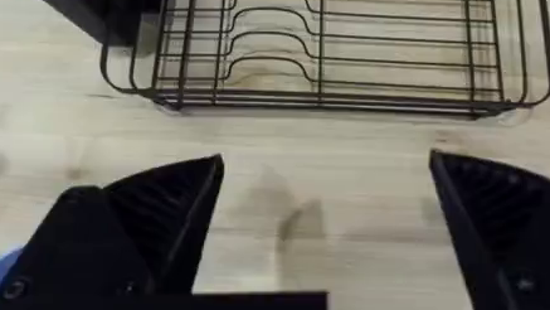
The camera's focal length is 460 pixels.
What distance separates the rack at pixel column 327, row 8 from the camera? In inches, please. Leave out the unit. 20.1
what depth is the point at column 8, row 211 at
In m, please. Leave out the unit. 0.487
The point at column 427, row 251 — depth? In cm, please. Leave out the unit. 44.7
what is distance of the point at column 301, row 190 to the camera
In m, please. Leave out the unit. 0.469
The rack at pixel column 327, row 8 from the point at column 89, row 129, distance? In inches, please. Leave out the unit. 11.3
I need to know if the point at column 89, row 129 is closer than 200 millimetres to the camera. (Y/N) N
